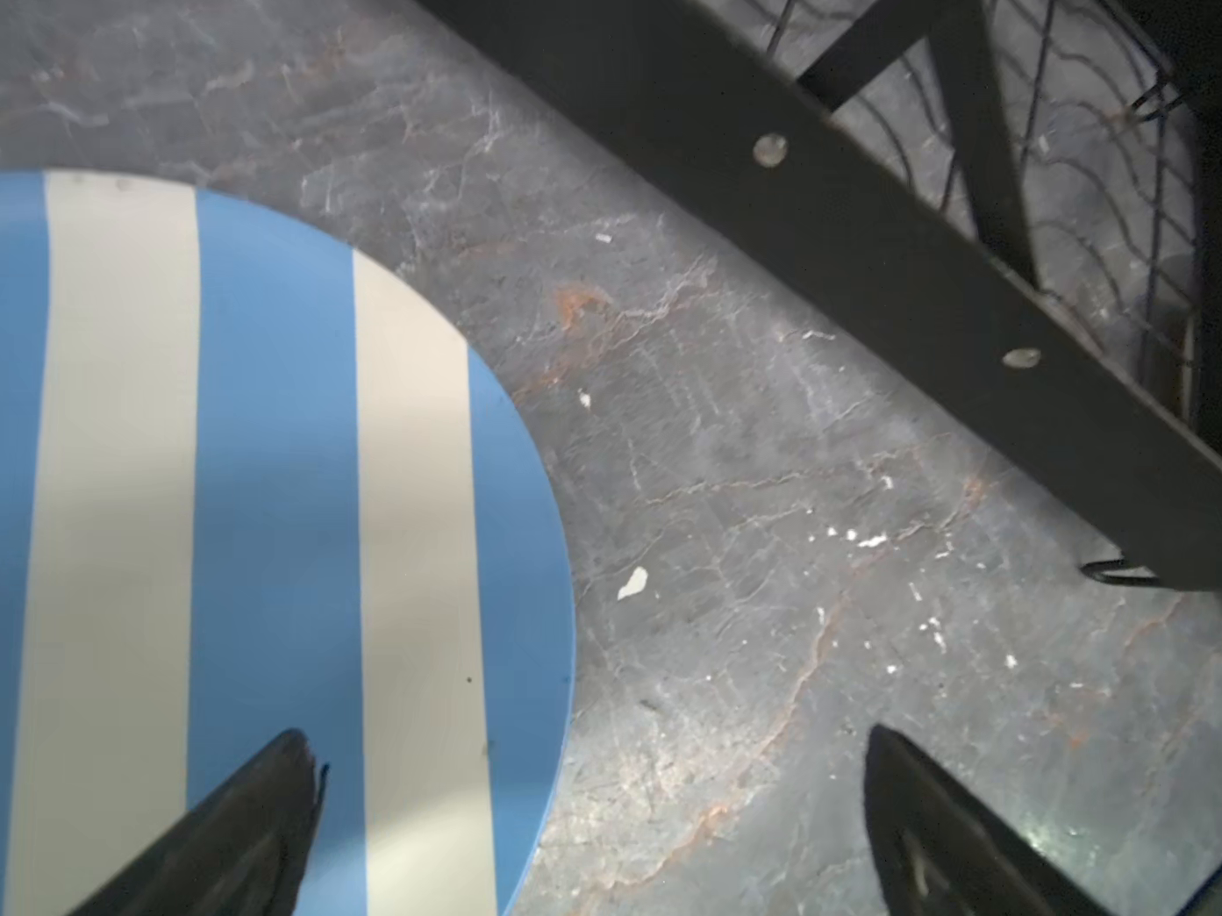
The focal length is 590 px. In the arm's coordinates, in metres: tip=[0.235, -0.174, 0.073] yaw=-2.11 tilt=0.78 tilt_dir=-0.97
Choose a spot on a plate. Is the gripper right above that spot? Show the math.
Plate: pixel (156, 511)
Where the gripper would land: (489, 684)
Offset right in the picture ≈ -0.078 m
Offset up in the picture ≈ 0.041 m
Picture right, in the arm's axes = (cos(yaw), sin(yaw)) = (cos(-2.11), sin(-2.11)) = (-0.513, -0.858)
Picture up, in the arm's axes = (-sin(yaw), cos(yaw)) = (0.858, -0.513)
Move = offset right × picture right + offset up × picture up = -0.078 × (-0.513, -0.858) + 0.041 × (0.858, -0.513) = (0.075, 0.046) m
Target = tip + move = (0.235, -0.174) + (0.075, 0.046) = (0.310, -0.128) m
Distance to move = √(0.075² + 0.046²) = 0.088 m
Lined up (within 0.02 m)? 0.088 ≥ 0.02, so no
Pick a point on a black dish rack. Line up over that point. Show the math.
Black dish rack: pixel (987, 105)
Where the gripper would land: (489, 684)
Offset right in the picture ≈ 0.084 m
Offset up in the picture ≈ 0.118 m
Picture right, in the arm's axes = (cos(yaw), sin(yaw)) = (cos(-2.11), sin(-2.11)) = (-0.513, -0.858)
Picture up, in the arm's axes = (-sin(yaw), cos(yaw)) = (0.858, -0.513)
Move = offset right × picture right + offset up × picture up = 0.084 × (-0.513, -0.858) + 0.118 × (0.858, -0.513) = (0.058, -0.133) m
Target = tip + move = (0.235, -0.174) + (0.058, -0.133) = (0.293, -0.307) m
Distance to move = √(0.058² + (-0.133)²) = 0.145 m
Lined up before the move (within 0.02 m)? 0.145 ≥ 0.02, so no
